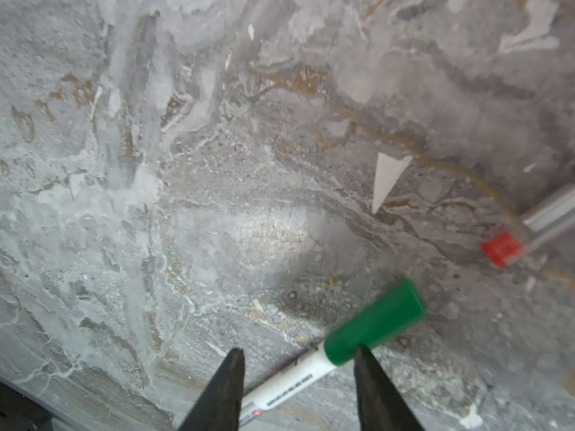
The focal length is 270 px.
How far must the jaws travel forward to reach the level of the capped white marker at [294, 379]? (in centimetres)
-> 1.1 cm
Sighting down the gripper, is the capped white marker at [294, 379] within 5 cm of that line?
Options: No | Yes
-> Yes
